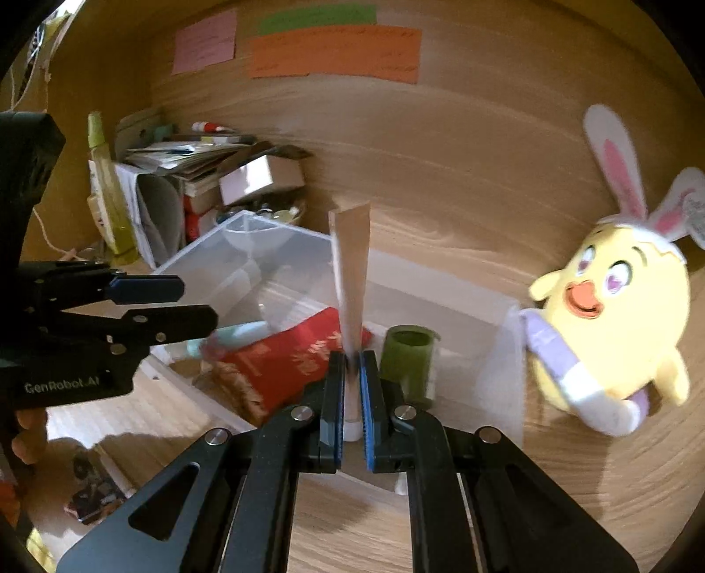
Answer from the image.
deeper object, the spot at 224,352 vs the spot at 544,287: The spot at 544,287
the spot at 448,464 depth value: 52 mm
depth to the spot at 449,193: 258 mm
